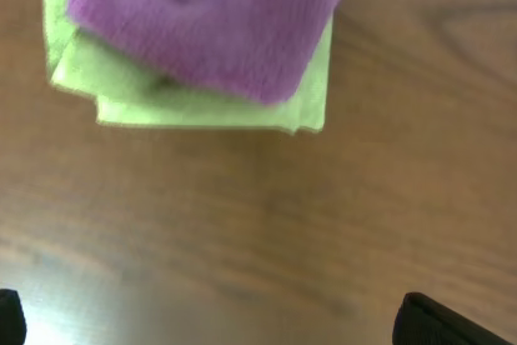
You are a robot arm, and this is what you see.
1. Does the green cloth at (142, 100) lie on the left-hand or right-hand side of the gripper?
left
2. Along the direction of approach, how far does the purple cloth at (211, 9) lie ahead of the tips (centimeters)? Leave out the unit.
16.4
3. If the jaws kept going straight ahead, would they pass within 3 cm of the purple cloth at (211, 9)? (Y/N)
N
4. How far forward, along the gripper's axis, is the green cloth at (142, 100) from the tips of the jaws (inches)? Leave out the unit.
6.2
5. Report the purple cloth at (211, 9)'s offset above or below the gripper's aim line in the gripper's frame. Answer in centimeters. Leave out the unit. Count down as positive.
-5.3
